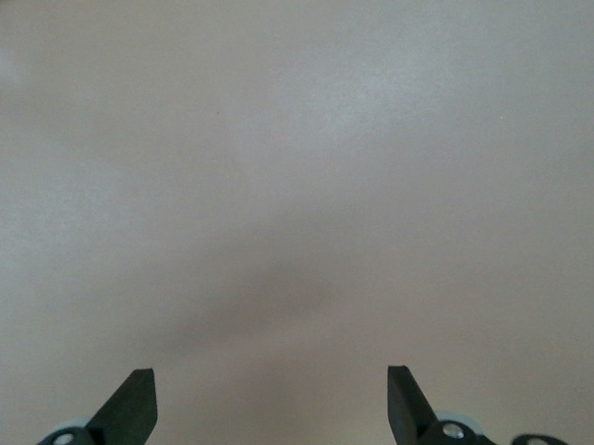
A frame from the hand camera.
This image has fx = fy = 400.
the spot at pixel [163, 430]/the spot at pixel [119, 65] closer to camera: the spot at pixel [119, 65]
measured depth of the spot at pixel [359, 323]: 64 cm
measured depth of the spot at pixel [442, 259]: 62 cm
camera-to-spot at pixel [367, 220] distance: 61 cm
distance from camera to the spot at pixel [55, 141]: 62 cm
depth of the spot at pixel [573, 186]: 59 cm
